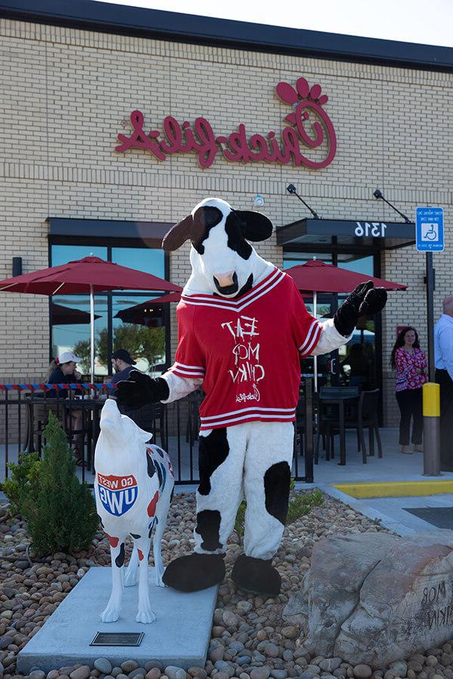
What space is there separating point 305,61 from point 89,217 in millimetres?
4931

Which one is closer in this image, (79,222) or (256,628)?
(256,628)

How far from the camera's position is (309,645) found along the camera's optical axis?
3076 millimetres

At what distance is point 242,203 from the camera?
11.7 m

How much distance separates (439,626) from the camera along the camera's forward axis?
10.1 ft

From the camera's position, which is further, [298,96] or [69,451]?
[298,96]

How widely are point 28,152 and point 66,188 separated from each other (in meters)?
0.81

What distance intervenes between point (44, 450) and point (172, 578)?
1.42 metres

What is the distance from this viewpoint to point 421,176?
1261 cm

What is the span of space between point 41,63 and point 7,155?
1613mm

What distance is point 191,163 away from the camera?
11445 millimetres

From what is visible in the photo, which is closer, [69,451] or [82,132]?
[69,451]

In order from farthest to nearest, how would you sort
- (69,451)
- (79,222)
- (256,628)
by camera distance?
(79,222)
(69,451)
(256,628)

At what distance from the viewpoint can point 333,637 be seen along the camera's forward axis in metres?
3.05

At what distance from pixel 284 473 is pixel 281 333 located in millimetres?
777

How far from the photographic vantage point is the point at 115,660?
9.48 feet

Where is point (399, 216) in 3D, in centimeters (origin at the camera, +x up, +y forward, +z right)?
(231, 1240, 326)

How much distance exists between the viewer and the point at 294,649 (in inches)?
123

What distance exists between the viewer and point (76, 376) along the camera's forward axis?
31.1ft

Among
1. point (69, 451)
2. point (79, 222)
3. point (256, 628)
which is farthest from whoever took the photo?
point (79, 222)

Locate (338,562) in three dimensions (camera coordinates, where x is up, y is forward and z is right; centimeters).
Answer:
(-110, 323, 55)

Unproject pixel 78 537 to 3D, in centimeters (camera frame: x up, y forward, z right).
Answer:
(-132, 438, -99)

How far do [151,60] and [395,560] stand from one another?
10.2 meters
